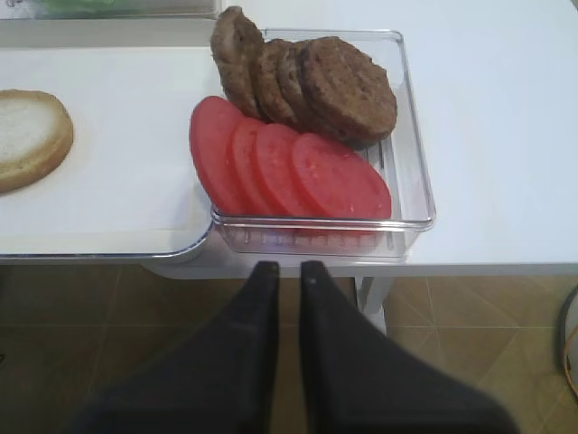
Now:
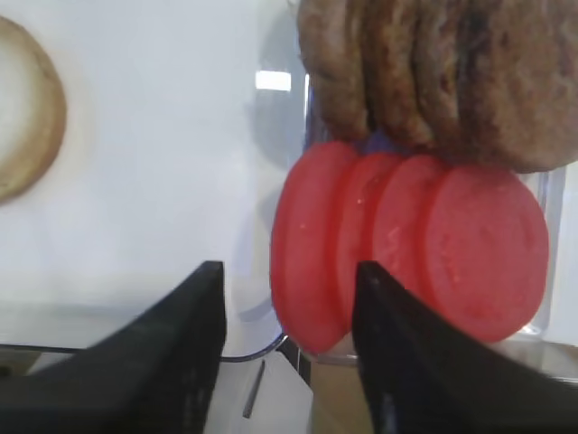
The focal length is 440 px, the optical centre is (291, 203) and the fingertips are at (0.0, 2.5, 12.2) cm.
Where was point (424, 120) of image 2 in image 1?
[285, 101]
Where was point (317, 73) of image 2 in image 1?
[220, 60]
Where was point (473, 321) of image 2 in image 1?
[335, 208]
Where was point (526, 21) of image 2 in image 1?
[330, 56]
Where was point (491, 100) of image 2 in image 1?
[314, 77]
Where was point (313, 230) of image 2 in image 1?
[215, 140]
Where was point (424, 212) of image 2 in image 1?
[291, 143]
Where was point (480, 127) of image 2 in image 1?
[312, 91]
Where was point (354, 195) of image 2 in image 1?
[245, 132]
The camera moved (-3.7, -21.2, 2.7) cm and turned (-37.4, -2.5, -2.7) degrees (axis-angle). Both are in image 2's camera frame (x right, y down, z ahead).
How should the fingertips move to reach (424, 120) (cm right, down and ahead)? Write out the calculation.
In image 1: (285, 101)
Lens distortion: small
Corrected for the turn = (285, 101) rotated by (37.4, 2.5, 2.7) degrees = (324, -330)
Parallax in y = -330 - 120 = -450 px
Pixels from centre = -330 - 203 = -533 px
Depth = (focal length · move down - pixels from centre · move ahead) / parallax = (440 · (-21.2) - (-533) · 2.7) / (-450) = (-9328 - (-1439.1)) / (-450) = -7888.9 / (-450) = 17.5 cm
Right of the camera = (x - centre x) · depth / focal length = (424 - 291) · 17.5 / 440 = 5.3 cm
Down from the camera = (y - centre y) · depth / focal length = (120 - 203) · 17.5 / 440 = -3.3 cm
Offset = (right, down, depth) - fingertips = (5.3, -3.3, 17.5) - (0.0, 2.5, 12.2) = (5.3, -5.8, 5.3) cm
Between the fingers? no
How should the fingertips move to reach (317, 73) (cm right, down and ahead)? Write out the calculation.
In image 1: (220, 60)
Lens distortion: small
Corrected for the turn = (220, 60) rotated by (37.4, 2.5, 2.7) degrees = (221, -437)
Parallax in y = -437 - 73 = -510 px
Pixels from centre = -437 - 203 = -640 px
Depth = (focal length · move down - pixels from centre · move ahead) / parallax = (440 · (-21.2) - (-640) · 2.7) / (-510) = (-9328 - (-1728)) / (-510) = -7600 / (-510) = 14.9 cm
Right of the camera = (x - centre x) · depth / focal length = (317 - 291) · 14.9 / 440 = 0.9 cm
Down from the camera = (y - centre y) · depth / focal length = (73 - 203) · 14.9 / 440 = -4.4 cm
Offset = (right, down, depth) - fingertips = (0.9, -4.4, 14.9) - (0.0, 2.5, 12.2) = (0.9, -6.9, 2.7) cm
Between the fingers? no
